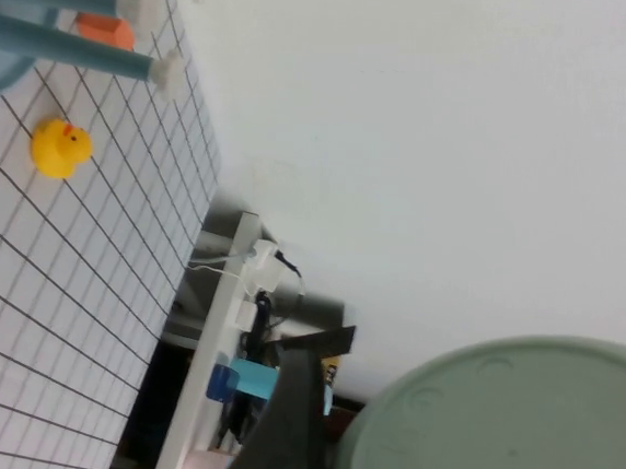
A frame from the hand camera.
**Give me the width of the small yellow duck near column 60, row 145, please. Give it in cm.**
Maybe 4.0 centimeters.

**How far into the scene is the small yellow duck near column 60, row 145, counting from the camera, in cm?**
Around 50.9 centimeters.

